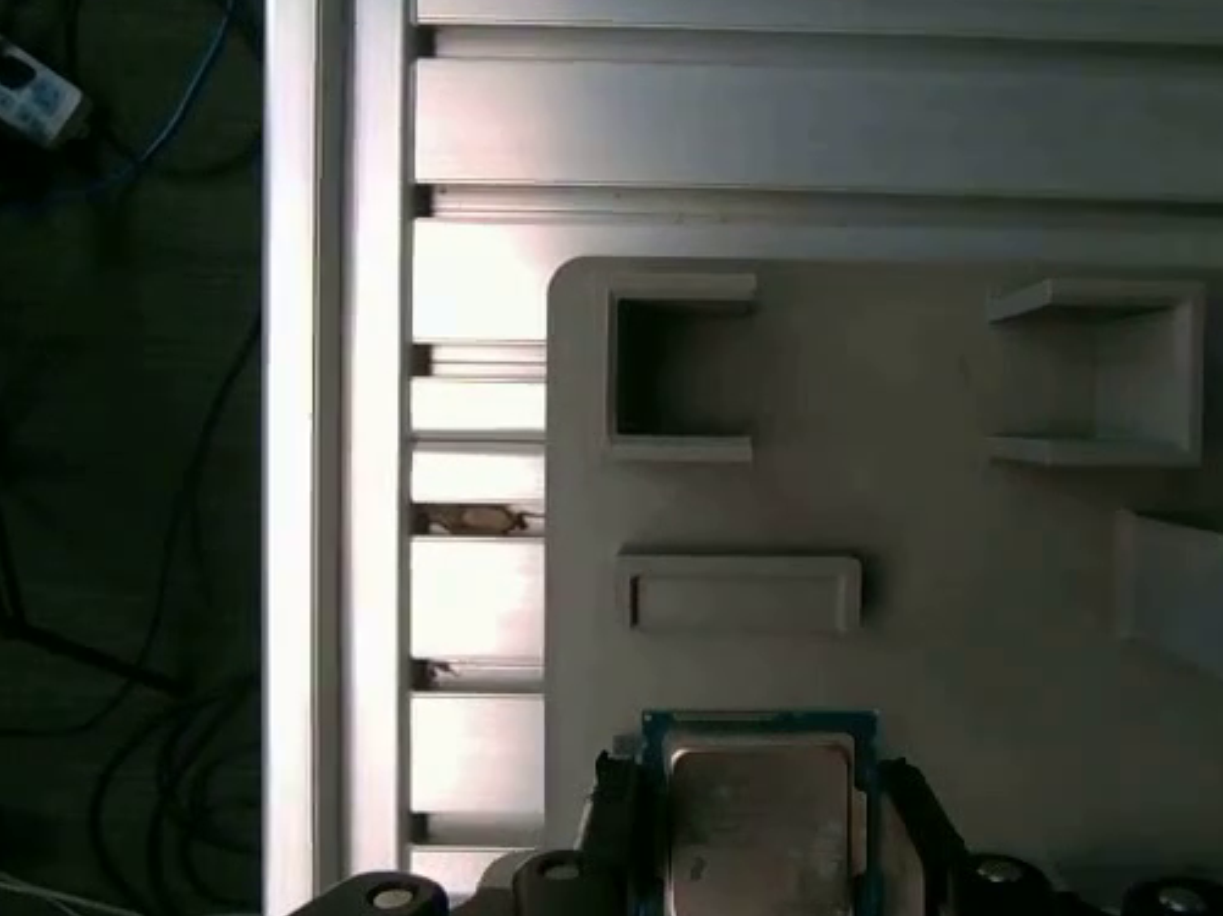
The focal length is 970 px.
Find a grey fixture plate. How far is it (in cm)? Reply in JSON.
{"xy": [1011, 631], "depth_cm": 23.8}
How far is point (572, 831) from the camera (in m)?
0.238
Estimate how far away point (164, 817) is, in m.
1.092
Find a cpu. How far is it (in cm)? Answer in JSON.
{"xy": [760, 843], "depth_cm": 14.9}
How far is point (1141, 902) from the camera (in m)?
0.104
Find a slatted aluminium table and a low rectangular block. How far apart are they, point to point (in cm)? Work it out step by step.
Slatted aluminium table: pixel (887, 120), depth ≈ 24.1 cm
Low rectangular block: pixel (740, 592), depth ≈ 22.7 cm
Gap in the image plane ≈ 12.1 cm
Depth gap = 24.1 − 22.7 = 1.4 cm
Distance = √(gap in the image plane² + depth gap²) = √(12.1² + 1.4²) = 12.2 cm
